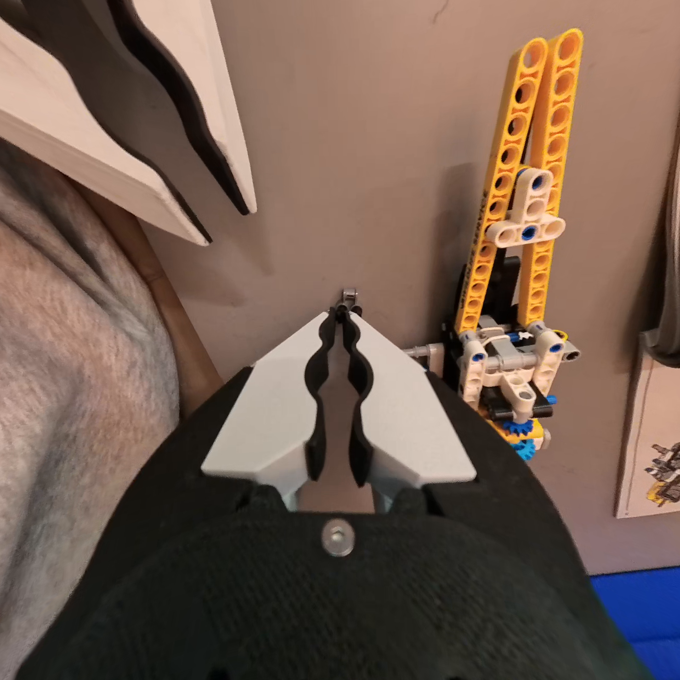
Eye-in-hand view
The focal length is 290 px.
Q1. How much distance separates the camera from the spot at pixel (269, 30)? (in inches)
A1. Roughly 4.4 in from the viewpoint.

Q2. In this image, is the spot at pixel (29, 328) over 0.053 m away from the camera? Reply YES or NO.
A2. YES

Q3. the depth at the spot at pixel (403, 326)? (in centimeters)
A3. Approximately 17.1 cm.

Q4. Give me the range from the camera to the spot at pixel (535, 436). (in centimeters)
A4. Estimated at 13.3 cm.

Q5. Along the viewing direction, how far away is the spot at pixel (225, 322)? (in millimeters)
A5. Depth: 173 mm.

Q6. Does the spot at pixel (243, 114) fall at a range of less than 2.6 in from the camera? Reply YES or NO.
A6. NO

